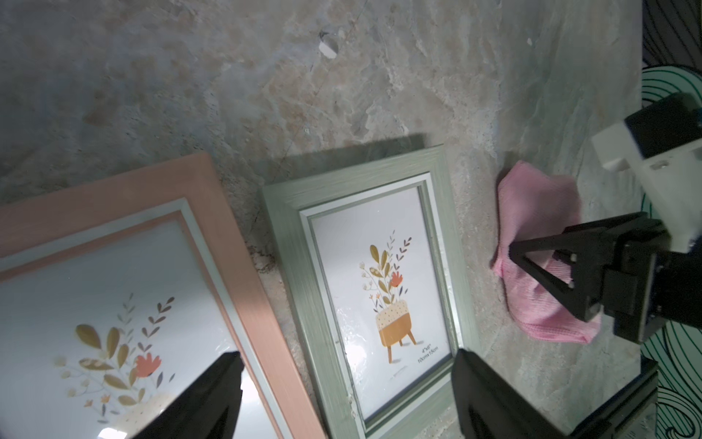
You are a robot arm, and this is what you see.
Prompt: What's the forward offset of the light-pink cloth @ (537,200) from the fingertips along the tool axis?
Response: 16.7 cm along the approach axis.

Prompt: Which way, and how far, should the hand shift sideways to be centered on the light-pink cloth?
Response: About 19.2 cm to the right.

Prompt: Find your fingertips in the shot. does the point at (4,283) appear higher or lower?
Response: In the shot, the point at (4,283) appears higher than the fingertips.

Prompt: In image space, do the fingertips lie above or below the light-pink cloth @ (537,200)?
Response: The fingertips appear below the light-pink cloth @ (537,200) in the photo.

